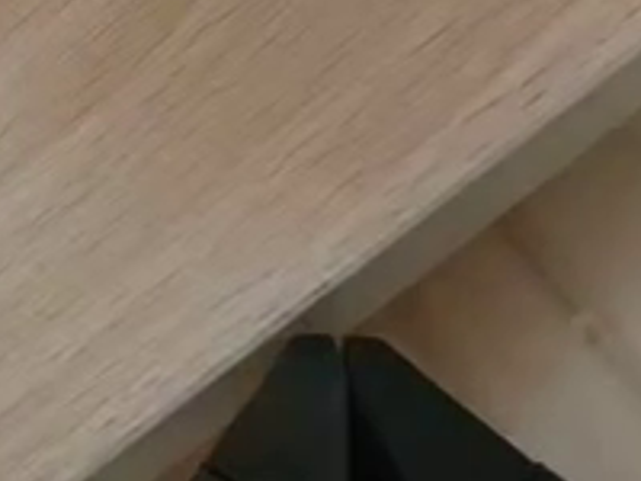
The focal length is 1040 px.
Which of the spot at column 46, row 242 and the spot at column 524, row 466 is at the greater distance from the camera? spot at column 46, row 242
distance camera the spot at column 418, row 431
In cm, please. Number only. 8.3
From the camera's point of view, is the spot at column 600, row 437 or the spot at column 33, row 437 farther away? spot at column 600, row 437
I'd like the distance from the camera to the spot at column 238, row 206. In cm, please. Number only. 11.4
Can you tell how far the spot at column 344, row 113 is from the camera? In cm, please. Number only. 11.4
So how far is the spot at column 33, row 437 from the spot at column 344, row 113? In cm, please. Number only. 4.9
Measure the straight-line distance from the spot at column 238, row 206 to the spot at column 600, row 437. In cm, please. Number only. 5.8
